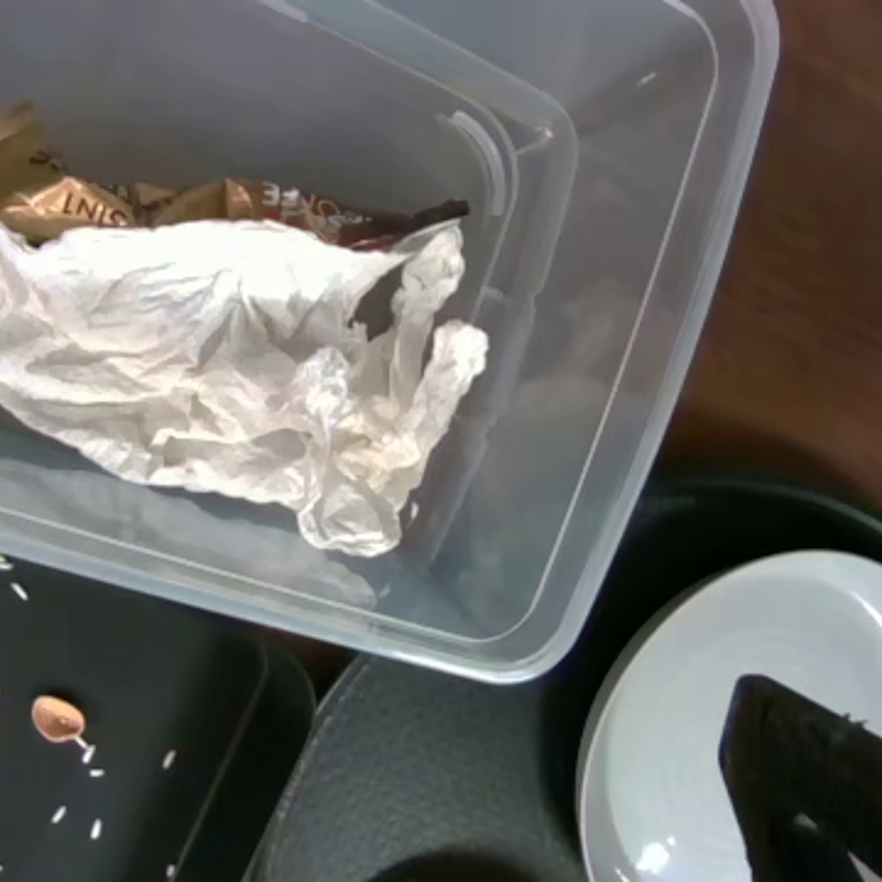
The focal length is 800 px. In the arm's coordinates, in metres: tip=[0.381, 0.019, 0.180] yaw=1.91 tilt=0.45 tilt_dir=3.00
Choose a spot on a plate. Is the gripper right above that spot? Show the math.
Plate: at (814, 621)
Going straight down, the gripper lands at: (227, 512)
Gap right in the image ≈ 0.248 m
Gap up in the image ≈ -0.054 m
Image right, in the arm's axes = (cos(yaw), sin(yaw)) = (cos(1.91), sin(1.91)) = (-0.333, 0.943)
Image up, in the arm's axes = (-sin(yaw), cos(yaw)) = (-0.943, -0.333)
Move = gap right × image right + gap up × image up = 0.248 × (-0.333, 0.943) + (-0.054) × (-0.943, -0.333) = (-0.032, 0.252) m
Target = tip + move = (0.381, 0.019) + (-0.032, 0.252) = (0.349, 0.271) m
Distance to move = √((-0.032)² + 0.252²) = 0.254 m
Lined up (within 0.02 m)? 0.254 ≥ 0.02, so no
